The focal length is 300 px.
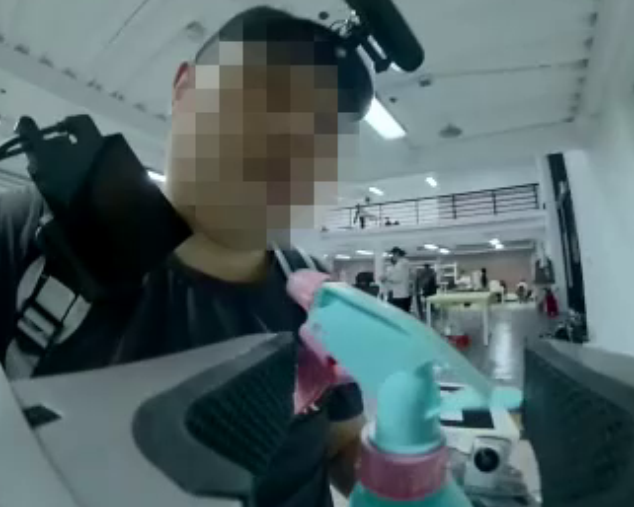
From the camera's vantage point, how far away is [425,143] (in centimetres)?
305.1

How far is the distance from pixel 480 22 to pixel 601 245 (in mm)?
2481

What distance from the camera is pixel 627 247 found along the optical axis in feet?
4.925

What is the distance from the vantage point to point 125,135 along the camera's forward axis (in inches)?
110.38

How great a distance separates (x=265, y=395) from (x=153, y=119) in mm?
3496

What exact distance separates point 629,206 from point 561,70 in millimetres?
1205

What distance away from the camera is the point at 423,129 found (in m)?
2.754

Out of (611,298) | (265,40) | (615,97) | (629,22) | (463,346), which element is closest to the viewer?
(265,40)

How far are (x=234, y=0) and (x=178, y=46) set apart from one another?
76.4 centimetres

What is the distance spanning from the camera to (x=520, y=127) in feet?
7.876

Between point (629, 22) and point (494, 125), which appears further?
point (494, 125)

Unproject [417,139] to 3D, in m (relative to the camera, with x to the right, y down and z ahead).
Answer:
(1.085, -1.263, 2.985)

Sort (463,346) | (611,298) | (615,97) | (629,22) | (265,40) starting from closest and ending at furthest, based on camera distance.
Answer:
(265,40)
(629,22)
(615,97)
(611,298)
(463,346)

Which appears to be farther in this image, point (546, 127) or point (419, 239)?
point (419, 239)

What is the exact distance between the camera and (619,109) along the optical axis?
1175mm

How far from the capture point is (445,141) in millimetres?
3000

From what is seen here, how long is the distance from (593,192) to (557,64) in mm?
1482

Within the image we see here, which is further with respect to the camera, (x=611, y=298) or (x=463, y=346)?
(x=463, y=346)

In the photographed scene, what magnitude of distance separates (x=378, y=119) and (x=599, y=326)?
3299 mm

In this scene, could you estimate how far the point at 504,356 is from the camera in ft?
11.561

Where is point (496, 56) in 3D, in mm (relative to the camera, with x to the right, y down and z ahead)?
(1223, -1393, 1538)

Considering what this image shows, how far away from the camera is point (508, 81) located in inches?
69.89

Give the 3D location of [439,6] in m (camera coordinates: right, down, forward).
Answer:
(0.644, -1.440, 1.257)
